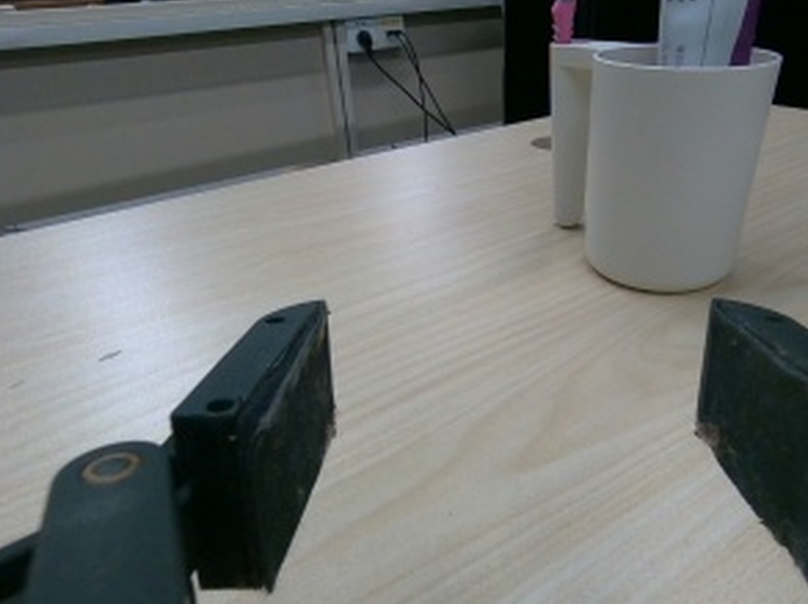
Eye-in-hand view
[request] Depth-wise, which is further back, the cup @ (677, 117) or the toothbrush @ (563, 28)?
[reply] The toothbrush is the more distant one.
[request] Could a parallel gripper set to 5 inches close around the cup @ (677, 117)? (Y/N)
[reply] Y.
